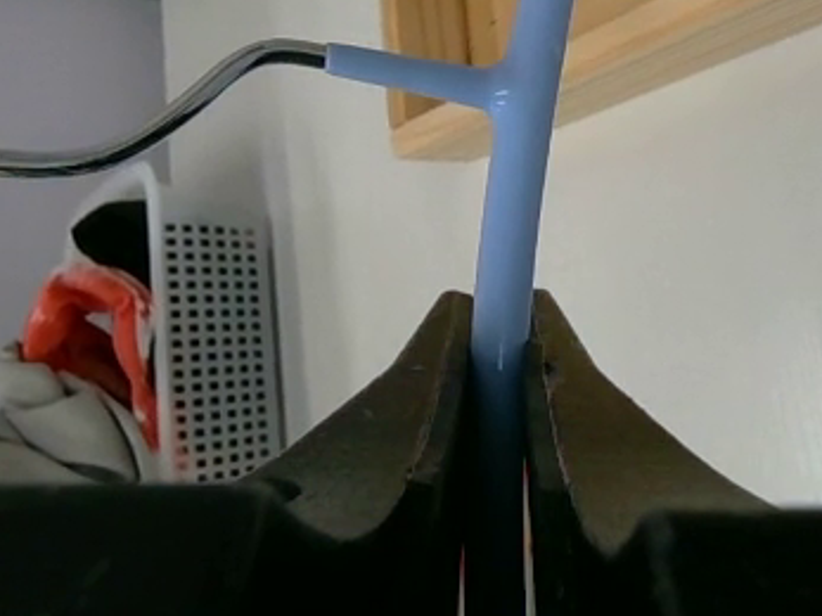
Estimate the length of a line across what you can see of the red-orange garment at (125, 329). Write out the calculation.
Actual size ≈ 6.8 cm
Edges: (90, 381), (148, 297)
Apparent size = √((148 - 90)² + (381 - 297)²) = 102 px
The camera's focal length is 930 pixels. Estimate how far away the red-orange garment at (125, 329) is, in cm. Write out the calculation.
Distance from the camera = focal length · actual size / apparent size = 930 · 6.8 / 102 = 62.0 cm
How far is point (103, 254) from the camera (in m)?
0.686
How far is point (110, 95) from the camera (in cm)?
101.0
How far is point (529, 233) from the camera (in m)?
0.117
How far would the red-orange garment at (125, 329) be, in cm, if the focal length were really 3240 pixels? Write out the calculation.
Distance from the camera = focal length · actual size / apparent size = 3240 · 6.8 / 102 = 216.0 cm
